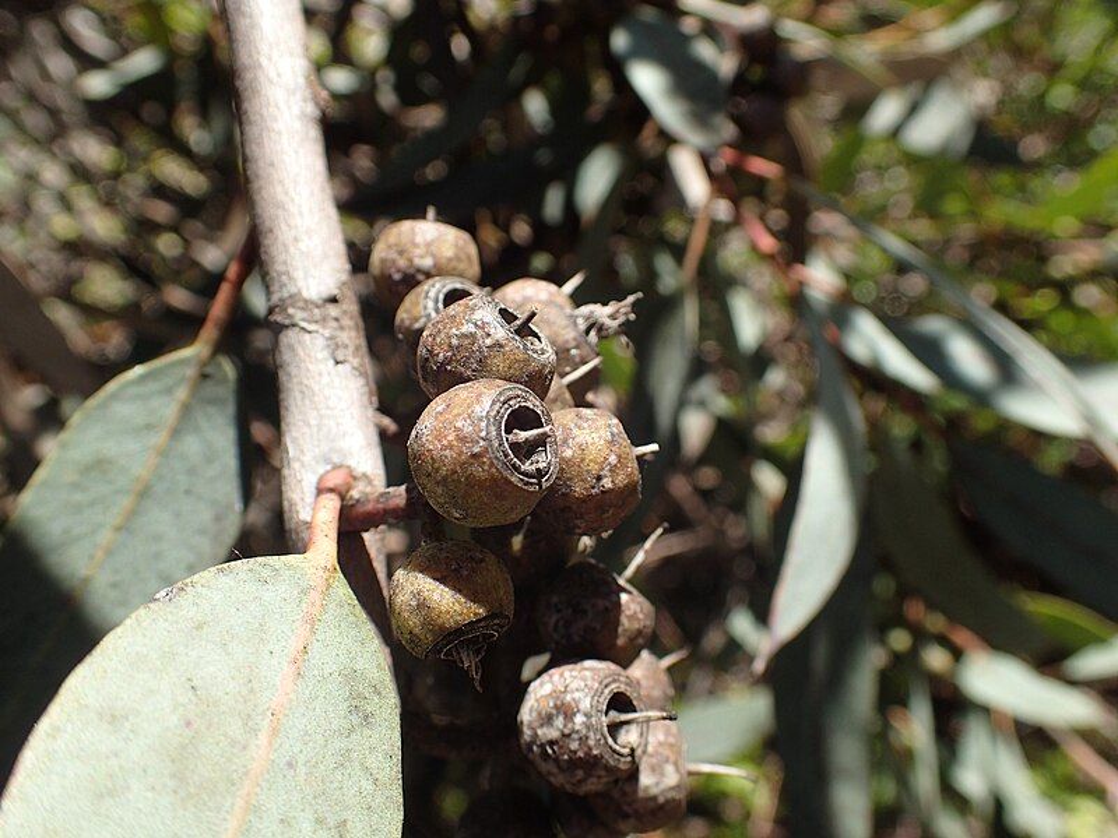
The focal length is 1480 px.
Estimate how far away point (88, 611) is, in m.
0.130
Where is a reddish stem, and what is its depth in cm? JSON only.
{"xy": [228, 293], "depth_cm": 13.9}
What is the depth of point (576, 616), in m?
0.117
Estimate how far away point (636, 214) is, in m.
0.206
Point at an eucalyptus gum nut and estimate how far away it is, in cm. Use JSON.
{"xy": [484, 453], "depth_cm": 10.5}
